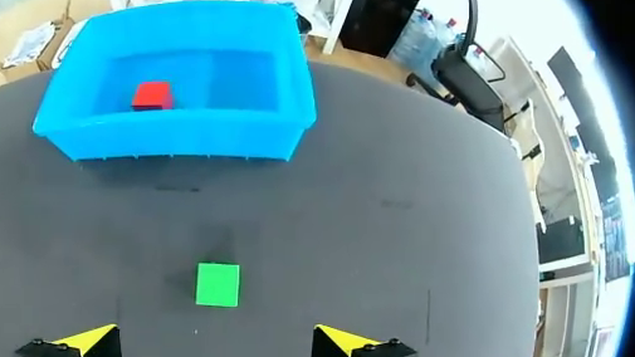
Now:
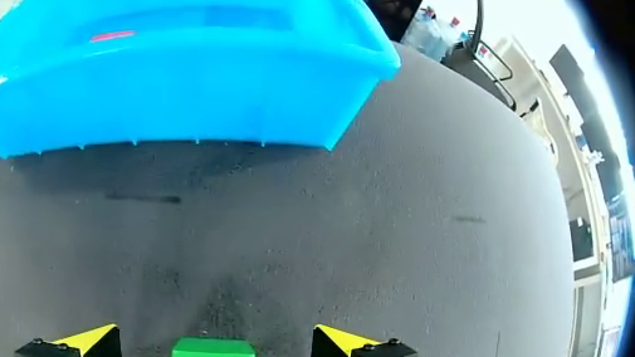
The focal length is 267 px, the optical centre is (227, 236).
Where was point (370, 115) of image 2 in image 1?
[317, 136]
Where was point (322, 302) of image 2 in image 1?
[277, 246]
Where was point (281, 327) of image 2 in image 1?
[254, 258]
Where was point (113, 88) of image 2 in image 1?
[167, 131]
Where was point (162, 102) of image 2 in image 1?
[192, 138]
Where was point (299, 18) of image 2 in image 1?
[277, 65]
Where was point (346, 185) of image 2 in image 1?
[294, 182]
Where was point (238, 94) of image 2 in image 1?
[231, 136]
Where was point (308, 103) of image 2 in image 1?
[268, 139]
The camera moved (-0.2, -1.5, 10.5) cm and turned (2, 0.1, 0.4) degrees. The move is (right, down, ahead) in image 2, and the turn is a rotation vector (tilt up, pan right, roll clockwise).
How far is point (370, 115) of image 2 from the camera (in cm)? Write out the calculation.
Match in image 1: (317, 136)
Lens distortion: too large to triangulate
Estimated depth ≈ 13.7 cm
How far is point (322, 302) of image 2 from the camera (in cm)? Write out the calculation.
Match in image 1: (277, 246)
Lens distortion: too large to triangulate
Estimated depth ≈ 11.2 cm
